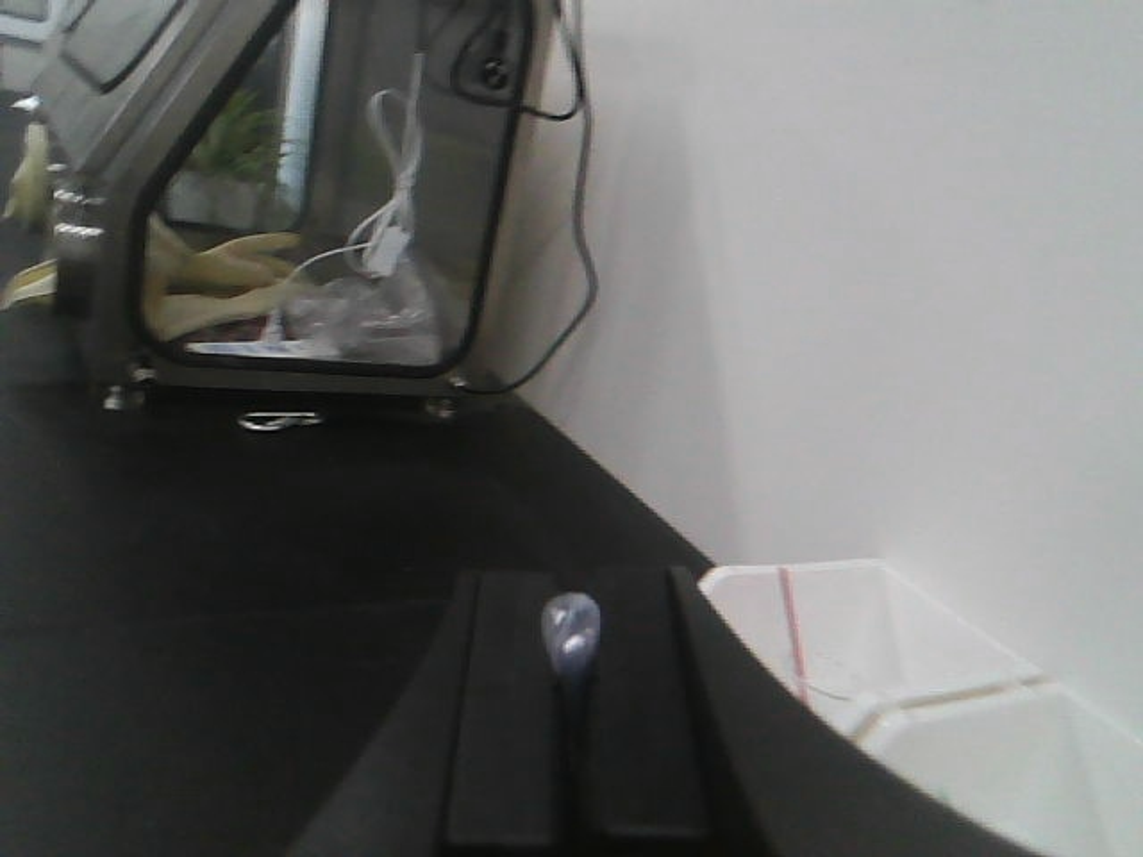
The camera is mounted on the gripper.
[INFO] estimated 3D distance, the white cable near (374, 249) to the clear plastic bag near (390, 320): 10.4 cm
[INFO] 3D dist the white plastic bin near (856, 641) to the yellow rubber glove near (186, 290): 93.5 cm
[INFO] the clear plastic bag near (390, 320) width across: 14.4 cm
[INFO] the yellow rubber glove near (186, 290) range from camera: 117.3 cm
